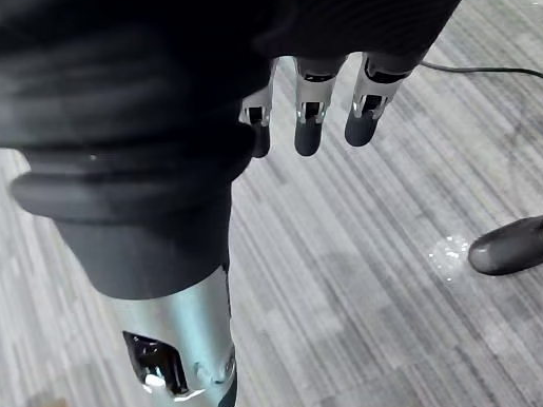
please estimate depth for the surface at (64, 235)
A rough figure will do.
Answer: 0.05 meters
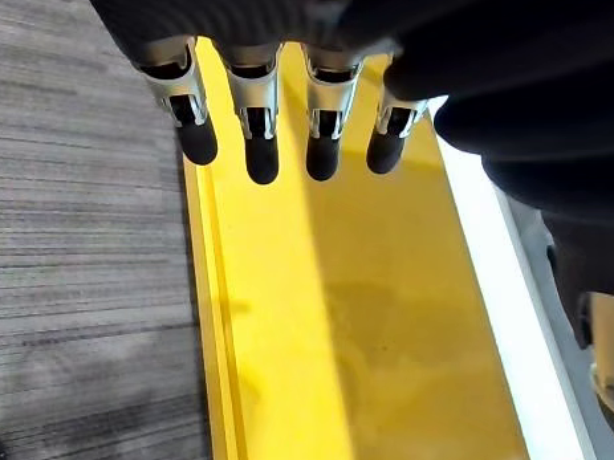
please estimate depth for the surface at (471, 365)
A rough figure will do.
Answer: 0.54 meters
